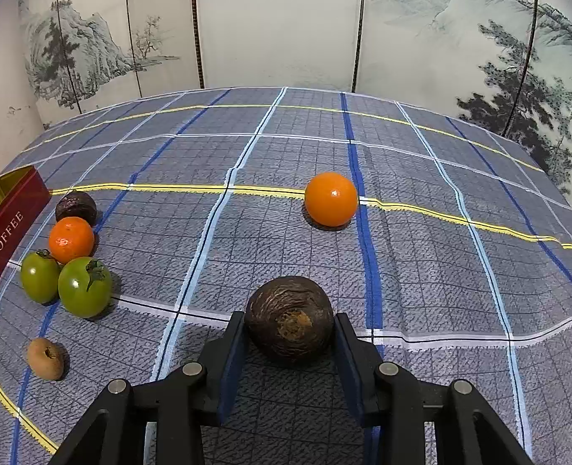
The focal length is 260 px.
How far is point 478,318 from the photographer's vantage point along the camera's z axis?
120 millimetres

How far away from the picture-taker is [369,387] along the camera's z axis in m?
0.066

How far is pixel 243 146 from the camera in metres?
0.256

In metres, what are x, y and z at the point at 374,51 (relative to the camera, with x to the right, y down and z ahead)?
(0.251, -0.532, 0.580)

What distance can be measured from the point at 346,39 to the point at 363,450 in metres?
0.838

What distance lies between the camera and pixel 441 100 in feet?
1.918

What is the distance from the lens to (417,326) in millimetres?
120

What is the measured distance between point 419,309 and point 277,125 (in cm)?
25.7

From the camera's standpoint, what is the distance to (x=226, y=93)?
41.5 cm

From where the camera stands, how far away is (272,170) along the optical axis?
221 millimetres

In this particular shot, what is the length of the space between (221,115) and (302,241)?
0.840ft

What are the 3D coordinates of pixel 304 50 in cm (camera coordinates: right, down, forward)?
(5.4, -54.6, 63.0)

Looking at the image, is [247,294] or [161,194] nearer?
[247,294]

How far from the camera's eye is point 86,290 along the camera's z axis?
0.346 ft

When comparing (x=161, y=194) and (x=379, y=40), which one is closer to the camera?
(x=161, y=194)

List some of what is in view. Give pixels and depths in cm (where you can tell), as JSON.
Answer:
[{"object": "dark brown wrinkled fruit", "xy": [290, 317], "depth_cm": 10.1}, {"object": "painted folding screen", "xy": [274, 29]}, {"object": "small brown fruit", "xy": [45, 358]}, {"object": "tangerine", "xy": [71, 239], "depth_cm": 13.4}]

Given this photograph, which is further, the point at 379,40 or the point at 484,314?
the point at 379,40

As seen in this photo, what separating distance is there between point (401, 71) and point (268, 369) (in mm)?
797
